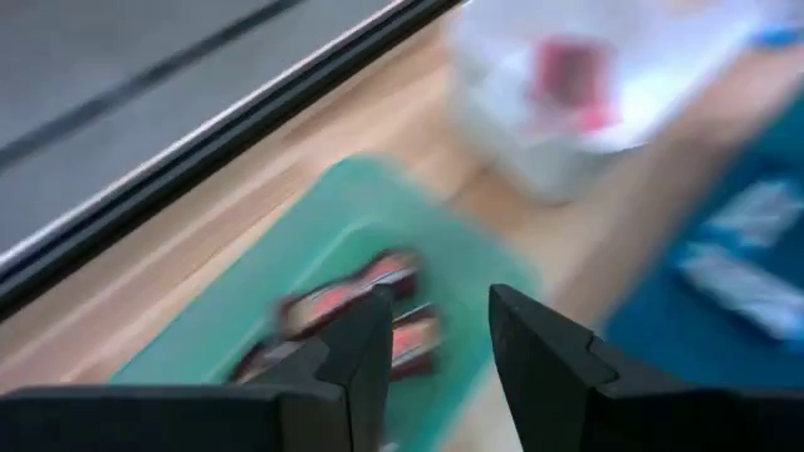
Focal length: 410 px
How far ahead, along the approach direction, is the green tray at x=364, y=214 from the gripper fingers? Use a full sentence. In the gripper's forward direction, the gap from the tips to the green tray measures 0.166 metres.
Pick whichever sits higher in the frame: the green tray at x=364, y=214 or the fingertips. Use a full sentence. The green tray at x=364, y=214 is higher in the frame.
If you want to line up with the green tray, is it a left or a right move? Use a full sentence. The side of the gripper that the green tray is on is the left.
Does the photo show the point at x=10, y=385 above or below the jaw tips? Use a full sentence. In the photo, the point at x=10, y=385 is below the jaw tips.
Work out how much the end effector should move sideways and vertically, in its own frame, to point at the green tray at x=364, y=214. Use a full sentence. Aligning the claw with the green tray at x=364, y=214 in the end effector's frame takes 0.038 metres to the left and 0.029 metres down.
